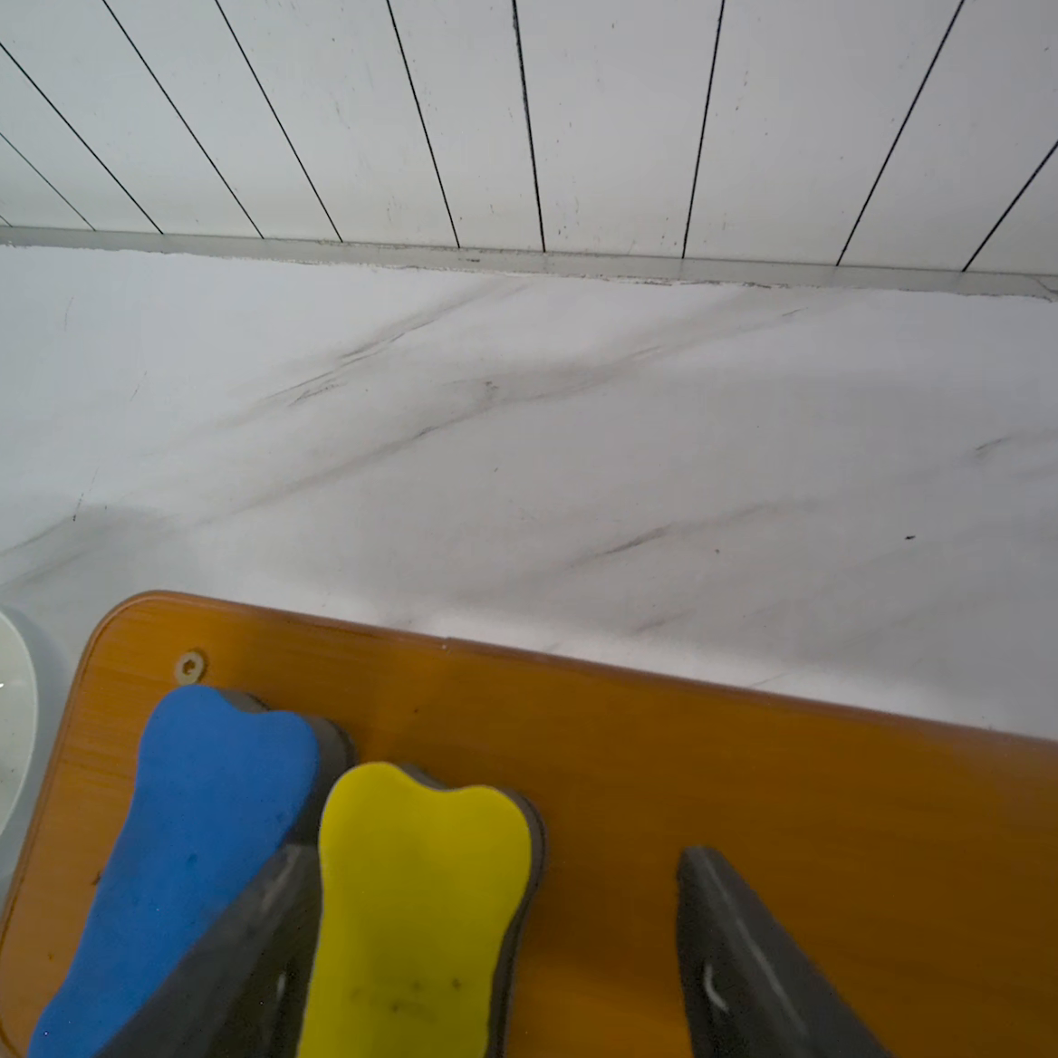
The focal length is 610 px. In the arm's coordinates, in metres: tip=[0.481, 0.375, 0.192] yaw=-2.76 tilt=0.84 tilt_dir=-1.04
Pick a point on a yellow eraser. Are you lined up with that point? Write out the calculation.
Yellow eraser: at (419, 933)
Spot straight below the gripper: (506, 876)
Offset right in the picture ≈ -0.015 m
Offset up in the picture ≈ -0.008 m
Picture right, in the arm's axes = (cos(yaw), sin(yaw)) = (cos(-2.76), sin(-2.76)) = (-0.928, -0.372)
Picture up, in the arm's axes = (-sin(yaw), cos(yaw)) = (0.372, -0.928)
Move = offset right · picture right + offset up · picture up = -0.015 · (-0.928, -0.372) + (-0.008) · (0.372, -0.928) = (0.011, 0.013) m
Goal = tip + move = (0.481, 0.375) + (0.011, 0.013) = (0.492, 0.388) m
Length of the move = √(0.011² + 0.013²) = 0.017 m
Lined up (within 0.02 m)? 0.017 < 0.02, so yes
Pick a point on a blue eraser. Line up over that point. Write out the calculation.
Blue eraser: at (194, 840)
Spot straight below the gripper: (506, 876)
Offset right in the picture ≈ -0.060 m
Offset up in the picture ≈ 0.005 m
Picture right, in the arm's axes = (cos(yaw), sin(yaw)) = (cos(-2.76), sin(-2.76)) = (-0.928, -0.372)
Picture up, in the arm's axes = (-sin(yaw), cos(yaw)) = (0.372, -0.928)
Move = offset right · picture right + offset up · picture up = -0.060 · (-0.928, -0.372) + 0.005 · (0.372, -0.928) = (0.058, 0.018) m
Goal = tip + move = (0.481, 0.375) + (0.058, 0.018) = (0.539, 0.393) m
Length of the move = √(0.058² + 0.018²) = 0.061 m
Lined up already (within 0.02 m)? 0.061 ≥ 0.02, so no
